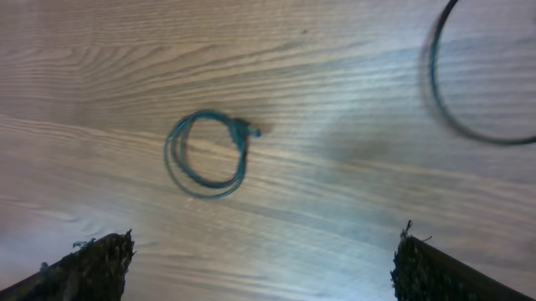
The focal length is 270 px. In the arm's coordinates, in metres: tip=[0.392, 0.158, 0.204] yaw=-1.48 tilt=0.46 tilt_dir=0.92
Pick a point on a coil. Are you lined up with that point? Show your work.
Coil: pixel (206, 155)
Where the gripper would land: (334, 159)
Offset right in the picture ~ -0.161 m
Offset up in the picture ~ -0.005 m
Picture right, in the arm's axes = (cos(yaw), sin(yaw)) = (cos(-1.48), sin(-1.48)) = (0.091, -0.996)
Picture up, in the arm's axes = (-sin(yaw), cos(yaw)) = (0.996, 0.091)
Move = offset right * picture right + offset up * picture up = -0.161 * (0.091, -0.996) + (-0.005) * (0.996, 0.091) = (-0.020, 0.160) m
Target = tip + move = (0.392, 0.158) + (-0.020, 0.160) = (0.372, 0.318) m
Distance to move = sqrt((-0.020)**2 + 0.160**2) = 0.161 m
Lined up (within 0.02 m)? 0.161 >= 0.02, so no
